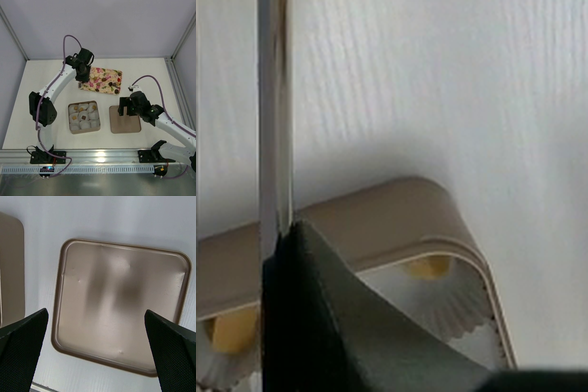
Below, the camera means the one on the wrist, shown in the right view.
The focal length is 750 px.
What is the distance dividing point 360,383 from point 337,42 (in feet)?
0.787

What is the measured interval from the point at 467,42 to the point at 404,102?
1.33 inches

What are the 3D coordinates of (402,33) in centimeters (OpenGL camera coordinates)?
(0.4, 6.4, -29.7)

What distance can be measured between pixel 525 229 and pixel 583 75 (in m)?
0.071

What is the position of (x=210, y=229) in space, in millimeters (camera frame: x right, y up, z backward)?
(-79, -15, -321)

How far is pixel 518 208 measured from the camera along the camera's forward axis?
0.338 metres

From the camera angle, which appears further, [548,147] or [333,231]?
[548,147]

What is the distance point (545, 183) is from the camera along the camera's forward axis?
13.19 inches

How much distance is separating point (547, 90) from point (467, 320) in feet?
0.326

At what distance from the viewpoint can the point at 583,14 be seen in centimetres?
30.6

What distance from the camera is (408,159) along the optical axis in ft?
1.053

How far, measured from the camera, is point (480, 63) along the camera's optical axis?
308mm

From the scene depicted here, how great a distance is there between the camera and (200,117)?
29.7 centimetres

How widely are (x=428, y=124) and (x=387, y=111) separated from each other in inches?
0.73

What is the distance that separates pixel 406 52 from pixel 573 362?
174mm

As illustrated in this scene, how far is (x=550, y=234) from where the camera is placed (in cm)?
34.7

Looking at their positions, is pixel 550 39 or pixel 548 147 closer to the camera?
pixel 550 39

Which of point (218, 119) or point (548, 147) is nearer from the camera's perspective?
point (218, 119)

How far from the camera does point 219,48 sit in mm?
288

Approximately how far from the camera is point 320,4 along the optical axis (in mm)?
287

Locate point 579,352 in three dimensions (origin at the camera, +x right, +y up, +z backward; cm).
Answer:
(8.5, -7.3, -37.6)
